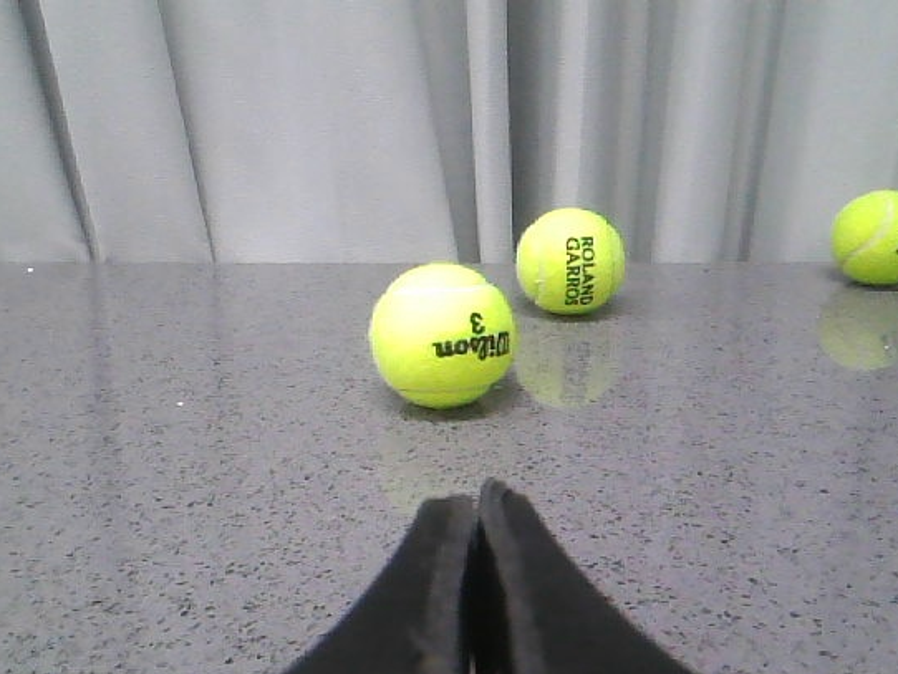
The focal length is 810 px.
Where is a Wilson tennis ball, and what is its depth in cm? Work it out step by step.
Position in the image: (441, 327)
Edges: (391, 386), (492, 285)
Size in pixels = √((492 - 391)² + (386 - 285)²) = 143 px
Actual size ≈ 6.5 cm
Depth = focal length × actual size / size in pixels = 810 × 6.5 / 143 = 36.8 cm
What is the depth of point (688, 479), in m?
0.324
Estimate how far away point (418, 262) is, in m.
0.658
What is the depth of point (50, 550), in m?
0.286
